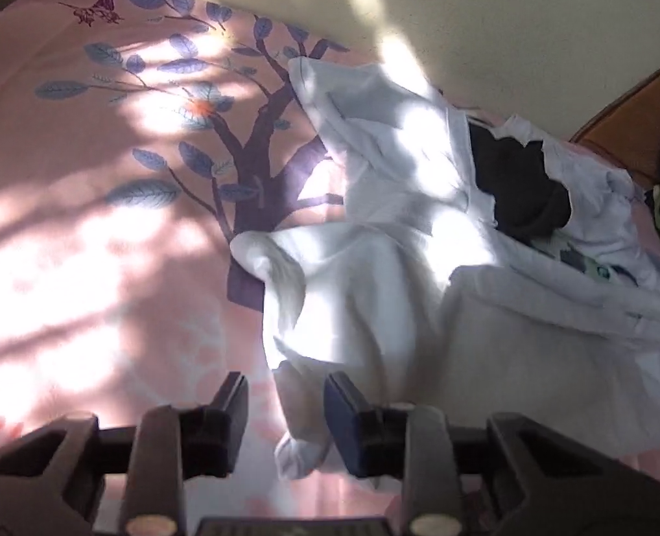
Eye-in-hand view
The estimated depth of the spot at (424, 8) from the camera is 45cm.
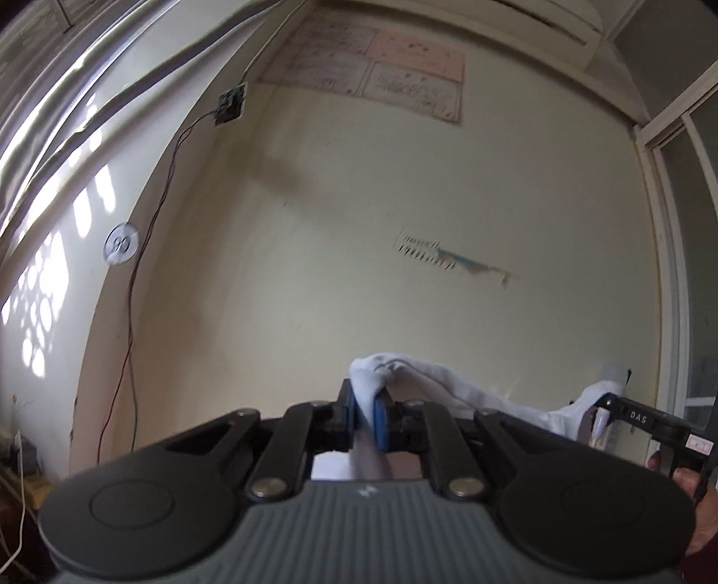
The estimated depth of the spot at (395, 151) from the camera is 71cm.
